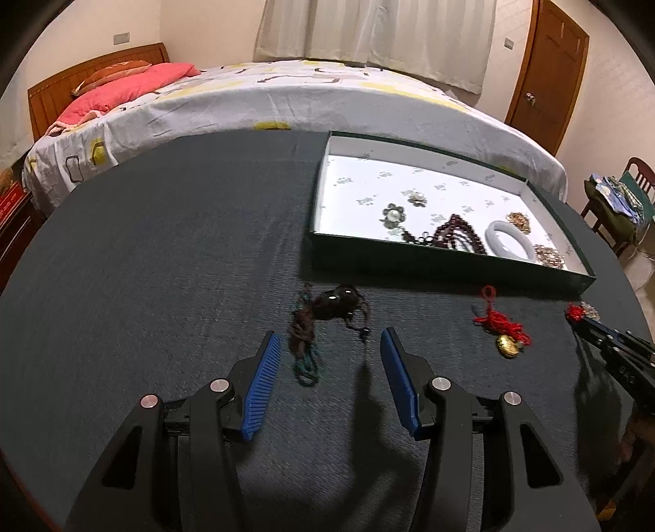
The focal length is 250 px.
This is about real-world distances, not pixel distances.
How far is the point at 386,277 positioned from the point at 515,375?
0.419 feet

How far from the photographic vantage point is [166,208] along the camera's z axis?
226 mm

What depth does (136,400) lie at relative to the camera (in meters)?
0.105

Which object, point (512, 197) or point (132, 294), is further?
point (512, 197)

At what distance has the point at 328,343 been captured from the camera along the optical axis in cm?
14.8

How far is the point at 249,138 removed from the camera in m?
0.387

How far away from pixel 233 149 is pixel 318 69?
0.836 m

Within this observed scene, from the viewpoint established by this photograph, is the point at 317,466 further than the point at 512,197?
No

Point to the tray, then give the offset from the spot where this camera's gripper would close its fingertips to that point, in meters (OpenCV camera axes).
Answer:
[446,268], offset (0.084, -0.039, 0.039)

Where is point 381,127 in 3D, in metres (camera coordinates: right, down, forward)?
(0.106, -0.304, 0.451)

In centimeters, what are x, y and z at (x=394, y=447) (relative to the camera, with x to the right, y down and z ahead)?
(3.4, 9.4, 10.9)

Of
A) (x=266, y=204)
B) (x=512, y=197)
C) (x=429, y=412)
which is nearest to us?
(x=429, y=412)

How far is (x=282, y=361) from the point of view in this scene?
138mm

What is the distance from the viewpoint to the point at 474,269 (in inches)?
6.60

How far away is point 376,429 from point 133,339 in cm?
16.8

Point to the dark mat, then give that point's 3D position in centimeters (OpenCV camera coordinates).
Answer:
(163, 254), at (-14.5, -1.7, 18.3)

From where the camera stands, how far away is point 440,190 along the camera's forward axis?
0.925 feet

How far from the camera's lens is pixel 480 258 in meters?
0.157
